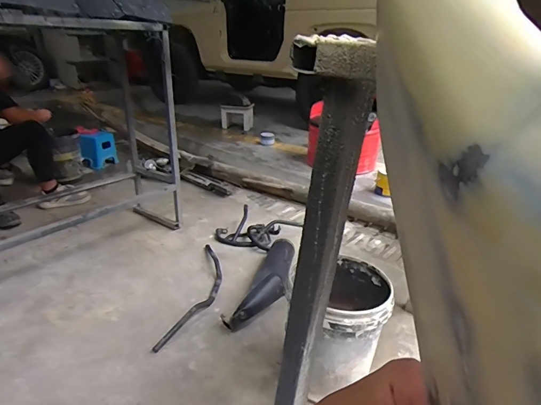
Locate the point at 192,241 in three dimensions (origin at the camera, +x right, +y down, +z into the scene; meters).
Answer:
(-0.408, 0.206, 1.952)

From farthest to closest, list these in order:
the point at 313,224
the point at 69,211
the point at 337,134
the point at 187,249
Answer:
the point at 69,211 → the point at 187,249 → the point at 313,224 → the point at 337,134

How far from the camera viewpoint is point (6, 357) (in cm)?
118.2

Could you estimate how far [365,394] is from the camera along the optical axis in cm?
18.9

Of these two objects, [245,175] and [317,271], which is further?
[245,175]

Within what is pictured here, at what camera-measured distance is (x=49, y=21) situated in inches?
53.43

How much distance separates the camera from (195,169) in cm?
274.2

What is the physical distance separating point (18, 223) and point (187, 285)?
111.8cm

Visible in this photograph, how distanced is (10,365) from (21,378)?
6.2 cm

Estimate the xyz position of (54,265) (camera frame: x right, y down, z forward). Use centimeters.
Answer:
(-100.1, 29.1, 172.2)

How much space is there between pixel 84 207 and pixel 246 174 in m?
1.071

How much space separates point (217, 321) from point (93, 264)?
77.3cm

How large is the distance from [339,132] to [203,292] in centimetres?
124.4

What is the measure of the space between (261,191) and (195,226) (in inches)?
22.66

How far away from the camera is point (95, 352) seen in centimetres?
122.1

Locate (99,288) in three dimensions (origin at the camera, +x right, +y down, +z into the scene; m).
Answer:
(-0.705, 0.355, 1.531)

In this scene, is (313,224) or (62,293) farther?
(62,293)

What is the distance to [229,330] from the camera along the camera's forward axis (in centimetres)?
136.5

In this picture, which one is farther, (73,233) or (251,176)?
(251,176)

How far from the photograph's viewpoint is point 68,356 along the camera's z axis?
120.1 centimetres

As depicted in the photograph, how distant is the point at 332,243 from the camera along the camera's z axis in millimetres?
495

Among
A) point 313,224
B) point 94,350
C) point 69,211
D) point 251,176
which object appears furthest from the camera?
point 251,176

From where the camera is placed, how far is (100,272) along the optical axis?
1676 millimetres
